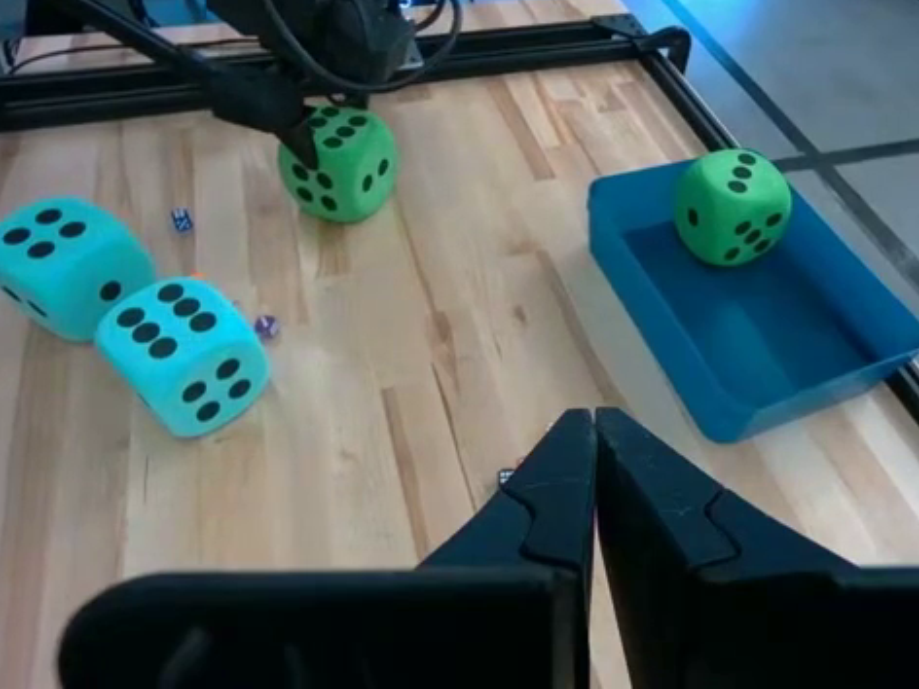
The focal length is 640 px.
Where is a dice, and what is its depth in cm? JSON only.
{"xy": [63, 257], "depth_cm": 44.7}
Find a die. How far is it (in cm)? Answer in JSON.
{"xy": [733, 195], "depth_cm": 54.2}
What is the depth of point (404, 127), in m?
0.70
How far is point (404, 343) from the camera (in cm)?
52.1
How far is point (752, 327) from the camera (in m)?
0.55
